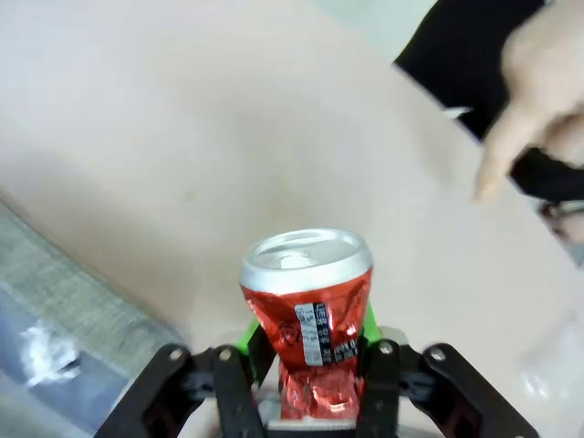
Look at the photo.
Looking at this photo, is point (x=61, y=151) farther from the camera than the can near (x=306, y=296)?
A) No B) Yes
B)
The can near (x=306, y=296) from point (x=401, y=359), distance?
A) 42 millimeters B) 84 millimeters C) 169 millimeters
A)
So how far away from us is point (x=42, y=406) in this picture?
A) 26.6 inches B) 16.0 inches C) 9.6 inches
C)
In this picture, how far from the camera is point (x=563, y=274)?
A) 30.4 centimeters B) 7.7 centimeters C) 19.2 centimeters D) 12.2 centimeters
A)
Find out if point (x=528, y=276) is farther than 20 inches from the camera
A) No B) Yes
A)
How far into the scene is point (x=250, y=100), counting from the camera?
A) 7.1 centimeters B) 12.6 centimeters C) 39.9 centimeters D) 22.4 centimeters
D)
